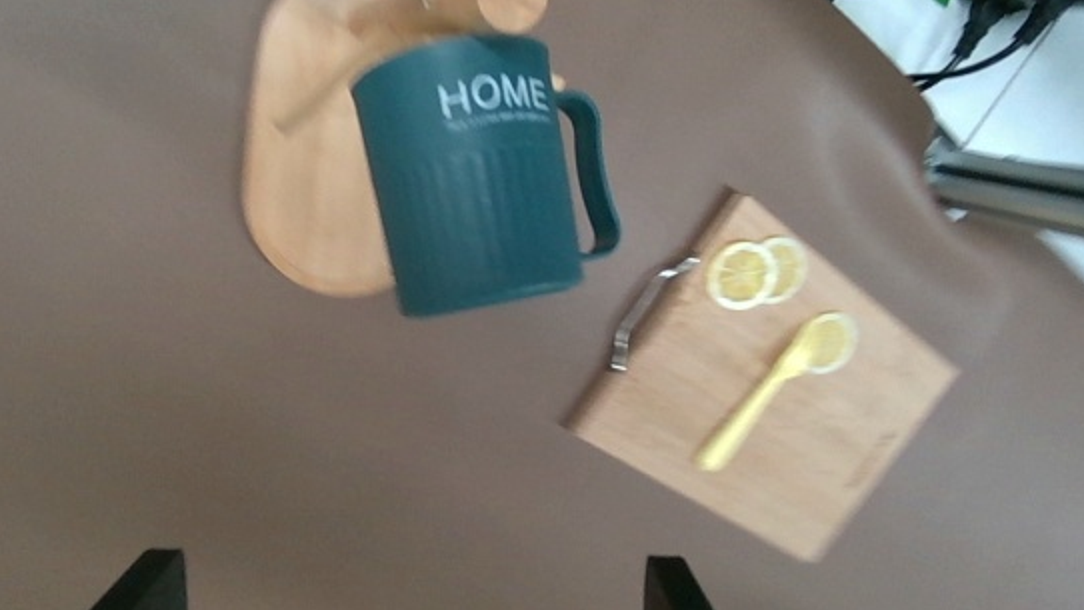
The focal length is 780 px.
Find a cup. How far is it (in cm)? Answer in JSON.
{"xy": [457, 113], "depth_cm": 27.8}
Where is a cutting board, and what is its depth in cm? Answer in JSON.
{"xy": [835, 429], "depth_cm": 72.6}
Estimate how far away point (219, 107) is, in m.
0.497
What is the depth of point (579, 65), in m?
0.559
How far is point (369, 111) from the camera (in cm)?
29.1
